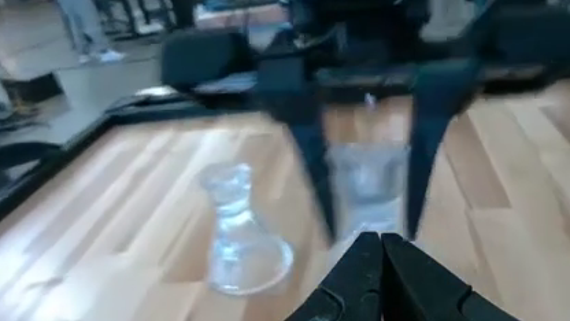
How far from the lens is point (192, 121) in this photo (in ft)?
2.376

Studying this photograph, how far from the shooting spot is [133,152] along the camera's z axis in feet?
2.135

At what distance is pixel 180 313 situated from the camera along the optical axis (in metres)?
0.344

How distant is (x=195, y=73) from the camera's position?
0.216 meters

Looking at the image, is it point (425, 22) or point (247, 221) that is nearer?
point (425, 22)

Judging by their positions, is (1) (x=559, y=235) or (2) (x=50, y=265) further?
(2) (x=50, y=265)

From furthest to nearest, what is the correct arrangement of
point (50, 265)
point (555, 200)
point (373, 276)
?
point (50, 265), point (555, 200), point (373, 276)

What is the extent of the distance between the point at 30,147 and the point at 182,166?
8.51 inches

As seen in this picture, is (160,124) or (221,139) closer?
(221,139)

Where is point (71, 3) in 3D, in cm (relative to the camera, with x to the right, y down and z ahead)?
(-229.0, -169.7, 521.3)

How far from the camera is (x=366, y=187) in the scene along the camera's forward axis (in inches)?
8.71

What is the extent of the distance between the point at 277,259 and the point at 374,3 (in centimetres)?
24.0

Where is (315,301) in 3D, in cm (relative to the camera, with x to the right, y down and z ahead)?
(0.5, 2.3, 7.0)

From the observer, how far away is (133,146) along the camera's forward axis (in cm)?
67.8

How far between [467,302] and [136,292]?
357mm

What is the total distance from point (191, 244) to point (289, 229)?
0.094m

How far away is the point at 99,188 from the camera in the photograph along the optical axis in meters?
0.570

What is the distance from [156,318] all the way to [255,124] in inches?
14.49

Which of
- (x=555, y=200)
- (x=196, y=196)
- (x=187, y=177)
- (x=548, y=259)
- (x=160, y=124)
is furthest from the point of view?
(x=160, y=124)

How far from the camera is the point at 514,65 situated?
18.7 cm

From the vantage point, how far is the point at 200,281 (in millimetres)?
373

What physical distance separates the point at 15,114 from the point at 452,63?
472.1cm

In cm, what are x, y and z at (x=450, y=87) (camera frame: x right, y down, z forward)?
(7.3, -3.3, 19.2)
